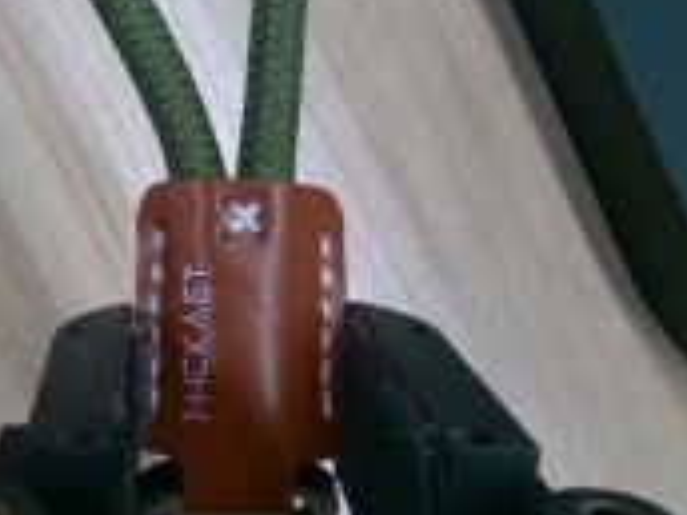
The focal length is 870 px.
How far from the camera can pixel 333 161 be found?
22.7 cm

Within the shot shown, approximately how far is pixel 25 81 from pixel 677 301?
0.171m

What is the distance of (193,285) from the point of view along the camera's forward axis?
9.2cm

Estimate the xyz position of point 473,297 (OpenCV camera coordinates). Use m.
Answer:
(0.032, 0.011, 0.233)

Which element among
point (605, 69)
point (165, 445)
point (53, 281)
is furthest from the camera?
point (605, 69)

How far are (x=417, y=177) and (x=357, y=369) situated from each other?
0.143m

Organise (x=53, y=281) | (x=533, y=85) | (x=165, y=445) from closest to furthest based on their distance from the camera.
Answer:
(x=165, y=445)
(x=53, y=281)
(x=533, y=85)

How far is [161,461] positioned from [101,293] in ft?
0.395

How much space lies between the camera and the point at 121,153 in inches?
8.34

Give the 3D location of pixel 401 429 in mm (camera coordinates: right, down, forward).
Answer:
(5, 16, 81)

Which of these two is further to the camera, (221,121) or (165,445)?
(221,121)

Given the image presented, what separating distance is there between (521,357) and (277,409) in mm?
151

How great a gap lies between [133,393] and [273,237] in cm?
2.3

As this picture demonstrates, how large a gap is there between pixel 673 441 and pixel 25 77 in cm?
19.0

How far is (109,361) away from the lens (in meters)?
0.085

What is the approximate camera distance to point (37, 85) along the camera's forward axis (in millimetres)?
208

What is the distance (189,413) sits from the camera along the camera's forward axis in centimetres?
9.1

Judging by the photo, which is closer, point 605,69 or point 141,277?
point 141,277

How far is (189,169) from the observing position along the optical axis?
0.323ft

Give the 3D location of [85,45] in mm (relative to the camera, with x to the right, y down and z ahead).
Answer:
(-64, -53, 213)

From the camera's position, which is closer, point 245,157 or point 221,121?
point 245,157

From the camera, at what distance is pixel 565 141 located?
9.64 inches

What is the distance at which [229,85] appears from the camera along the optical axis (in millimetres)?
222
